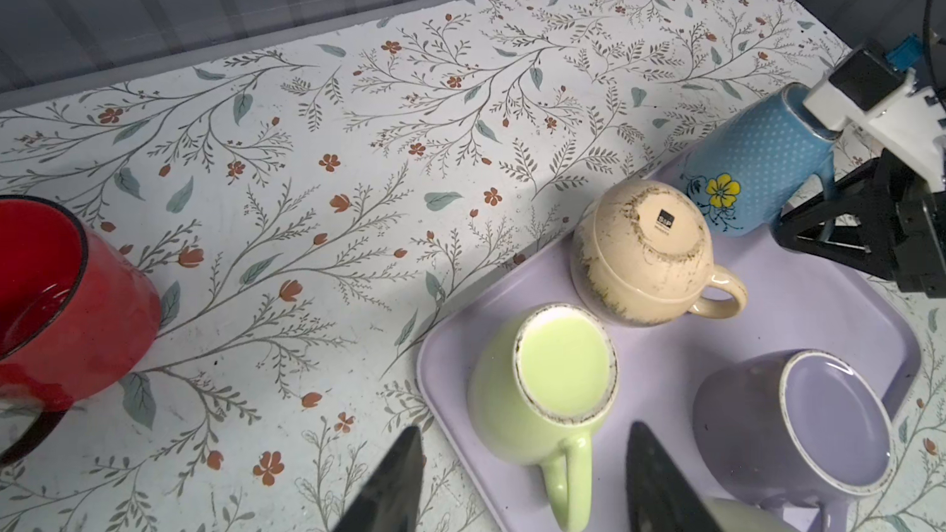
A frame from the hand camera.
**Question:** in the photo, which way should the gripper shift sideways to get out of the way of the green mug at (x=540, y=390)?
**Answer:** left

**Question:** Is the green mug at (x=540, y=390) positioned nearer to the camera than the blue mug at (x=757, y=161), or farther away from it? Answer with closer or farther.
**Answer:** closer

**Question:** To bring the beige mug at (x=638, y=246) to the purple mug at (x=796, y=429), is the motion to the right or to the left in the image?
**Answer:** right

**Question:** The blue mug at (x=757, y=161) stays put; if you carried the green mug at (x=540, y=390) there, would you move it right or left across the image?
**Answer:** right

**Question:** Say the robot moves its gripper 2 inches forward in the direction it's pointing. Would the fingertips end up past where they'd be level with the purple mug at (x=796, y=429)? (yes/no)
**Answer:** no

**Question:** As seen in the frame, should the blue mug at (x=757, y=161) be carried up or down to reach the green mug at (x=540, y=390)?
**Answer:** down

